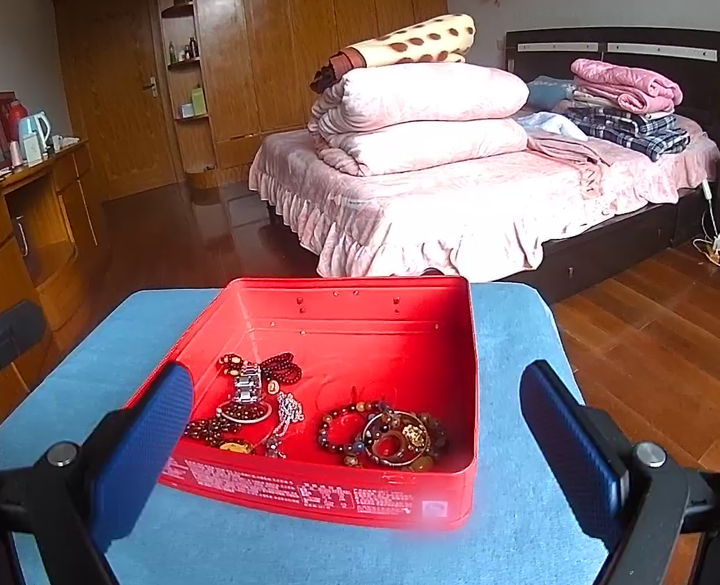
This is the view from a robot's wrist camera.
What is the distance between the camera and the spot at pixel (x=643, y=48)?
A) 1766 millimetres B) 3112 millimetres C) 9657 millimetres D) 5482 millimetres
A
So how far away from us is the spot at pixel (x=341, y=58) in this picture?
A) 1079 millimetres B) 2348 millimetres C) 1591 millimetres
A
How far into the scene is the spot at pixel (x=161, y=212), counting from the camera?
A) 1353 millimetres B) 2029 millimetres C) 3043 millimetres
C
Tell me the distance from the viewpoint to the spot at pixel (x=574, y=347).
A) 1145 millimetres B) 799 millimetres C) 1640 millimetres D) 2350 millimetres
A
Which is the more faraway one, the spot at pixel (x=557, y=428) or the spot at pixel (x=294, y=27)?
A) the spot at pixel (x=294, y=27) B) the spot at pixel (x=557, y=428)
A
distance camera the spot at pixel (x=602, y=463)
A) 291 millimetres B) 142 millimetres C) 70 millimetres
C
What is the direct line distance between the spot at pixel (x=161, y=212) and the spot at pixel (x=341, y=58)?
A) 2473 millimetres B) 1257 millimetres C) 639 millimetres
A
